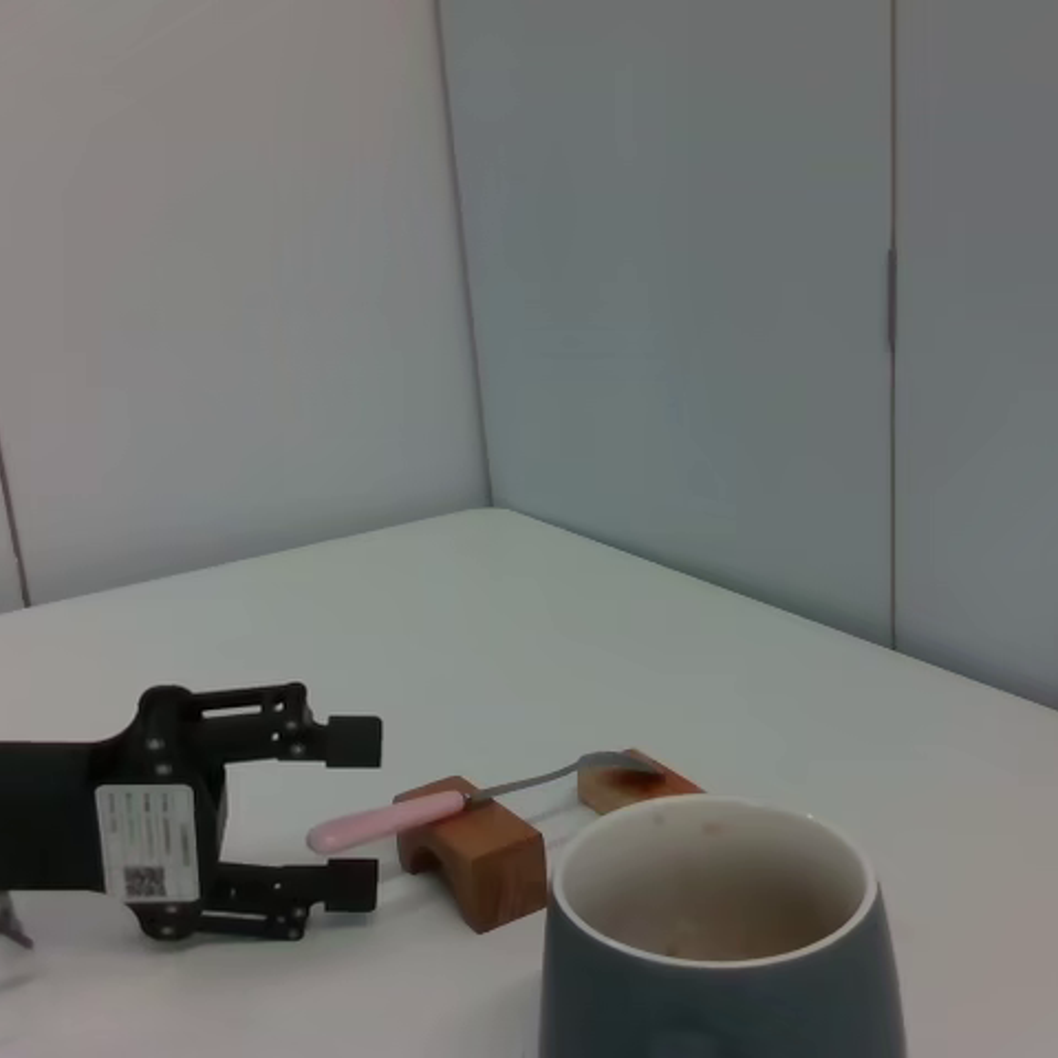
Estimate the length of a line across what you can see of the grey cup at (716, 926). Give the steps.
Physical size ≈ 7.3 cm
Edge pixels: (547, 926), (887, 926)
Apparent size = 887 - 547 = 340 px
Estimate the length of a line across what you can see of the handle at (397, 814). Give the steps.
Physical size ≈ 5.9 cm
Edge pixels: (310, 844), (461, 794)
Apparent size = sqrt((461 - 310)^2 + (844 - 794)^2) = 159 px
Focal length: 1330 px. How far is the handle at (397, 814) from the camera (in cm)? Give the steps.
Depth = focal length * physical size / apparent size = 1330 * 5.9 / 159 = 49.4 cm
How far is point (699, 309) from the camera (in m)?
0.755
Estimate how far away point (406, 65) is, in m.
0.920
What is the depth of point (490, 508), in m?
1.023
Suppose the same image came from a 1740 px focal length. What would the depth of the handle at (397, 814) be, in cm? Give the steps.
Depth = focal length * physical size / apparent size = 1740 * 5.9 / 159 = 64.6 cm
